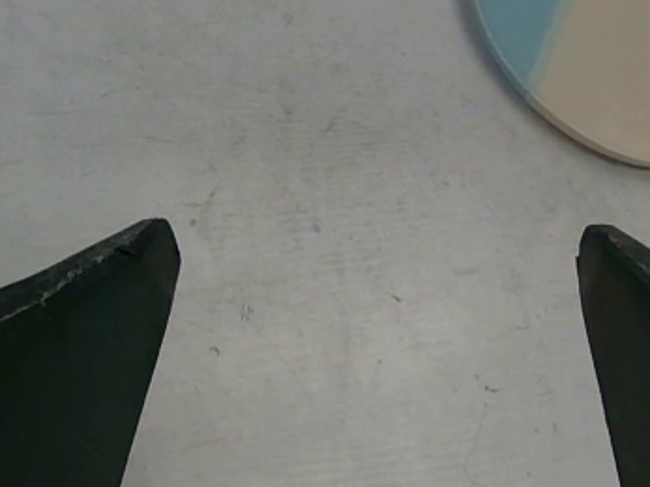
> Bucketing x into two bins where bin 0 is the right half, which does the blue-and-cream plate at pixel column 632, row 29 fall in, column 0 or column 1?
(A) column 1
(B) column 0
B
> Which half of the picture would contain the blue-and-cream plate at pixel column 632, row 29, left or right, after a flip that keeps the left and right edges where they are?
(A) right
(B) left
A
